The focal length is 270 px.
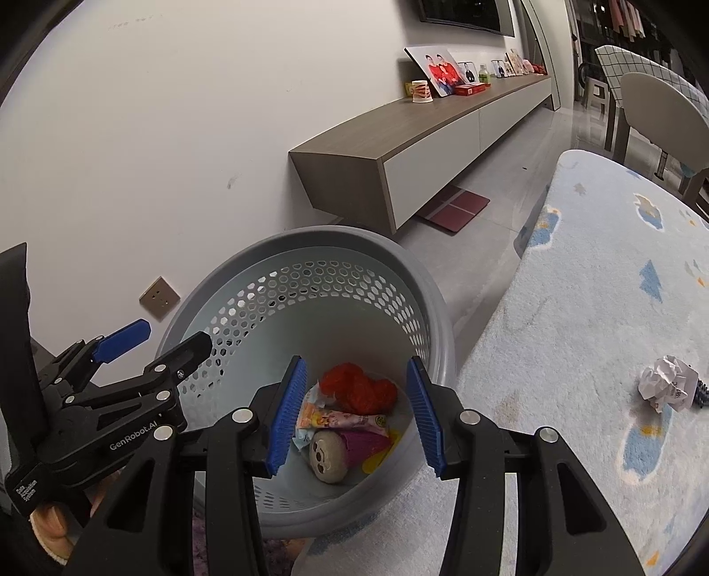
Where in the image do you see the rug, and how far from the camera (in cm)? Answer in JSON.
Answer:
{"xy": [576, 310], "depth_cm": 15.6}

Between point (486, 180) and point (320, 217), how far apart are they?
74.7 centimetres

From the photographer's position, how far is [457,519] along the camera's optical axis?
0.144ft

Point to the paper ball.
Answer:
[668, 383]

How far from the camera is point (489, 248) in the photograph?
2.561 ft

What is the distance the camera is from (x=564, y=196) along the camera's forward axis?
231 millimetres

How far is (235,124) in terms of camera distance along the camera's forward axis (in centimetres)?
51.5

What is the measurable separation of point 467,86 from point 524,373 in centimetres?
112.1

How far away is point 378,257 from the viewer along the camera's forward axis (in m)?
0.225

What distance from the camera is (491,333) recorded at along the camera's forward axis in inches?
6.61

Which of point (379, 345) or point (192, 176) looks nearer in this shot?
point (379, 345)

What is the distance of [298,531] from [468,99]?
113.9 cm

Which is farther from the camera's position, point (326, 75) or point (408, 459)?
point (326, 75)

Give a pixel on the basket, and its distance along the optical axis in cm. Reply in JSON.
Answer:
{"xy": [437, 319], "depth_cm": 16.0}

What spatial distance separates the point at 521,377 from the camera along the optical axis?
144 millimetres

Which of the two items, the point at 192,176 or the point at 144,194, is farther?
the point at 192,176

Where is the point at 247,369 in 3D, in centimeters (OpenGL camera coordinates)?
(-13.7, -8.6, -31.9)

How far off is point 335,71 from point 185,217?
60.3cm

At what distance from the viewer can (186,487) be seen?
57mm

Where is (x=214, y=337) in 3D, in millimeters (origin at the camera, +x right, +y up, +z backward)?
(-158, -39, -276)
